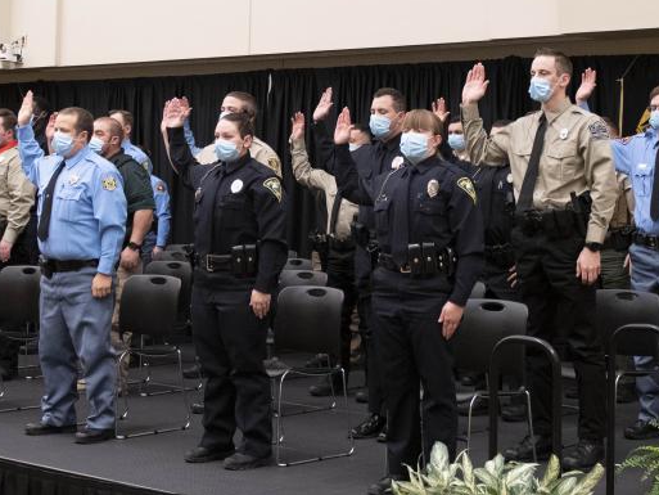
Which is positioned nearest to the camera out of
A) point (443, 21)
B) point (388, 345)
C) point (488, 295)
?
point (388, 345)

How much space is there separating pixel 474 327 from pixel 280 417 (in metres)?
1.53

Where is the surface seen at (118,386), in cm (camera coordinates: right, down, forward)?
(-133, 88, 789)

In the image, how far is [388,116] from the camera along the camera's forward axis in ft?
20.9

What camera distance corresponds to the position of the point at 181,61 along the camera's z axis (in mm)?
11528

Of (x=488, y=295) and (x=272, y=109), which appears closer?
(x=488, y=295)

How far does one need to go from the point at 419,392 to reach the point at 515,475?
153cm

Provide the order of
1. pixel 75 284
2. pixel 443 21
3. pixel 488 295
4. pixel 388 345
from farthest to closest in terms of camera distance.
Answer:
pixel 443 21, pixel 488 295, pixel 75 284, pixel 388 345

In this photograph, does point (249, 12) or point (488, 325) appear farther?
point (249, 12)

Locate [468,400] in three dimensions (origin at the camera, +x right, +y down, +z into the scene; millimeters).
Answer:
(621, 685, 5635)

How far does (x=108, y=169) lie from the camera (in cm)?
657

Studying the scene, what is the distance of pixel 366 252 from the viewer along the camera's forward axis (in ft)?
22.8

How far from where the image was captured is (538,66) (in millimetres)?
5817

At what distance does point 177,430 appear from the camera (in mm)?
6864

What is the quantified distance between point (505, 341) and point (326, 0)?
20.8ft

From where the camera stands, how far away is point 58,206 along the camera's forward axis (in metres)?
6.49

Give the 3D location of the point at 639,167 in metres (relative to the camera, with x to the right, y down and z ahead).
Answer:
(1.64, -0.42, 6.68)

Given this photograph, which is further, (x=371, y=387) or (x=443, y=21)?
(x=443, y=21)

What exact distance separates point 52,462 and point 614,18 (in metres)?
4.75

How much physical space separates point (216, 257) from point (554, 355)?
220 cm

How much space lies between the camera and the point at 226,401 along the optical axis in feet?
20.1

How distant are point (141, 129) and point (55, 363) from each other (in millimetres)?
5943

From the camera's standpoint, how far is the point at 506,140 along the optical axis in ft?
20.2
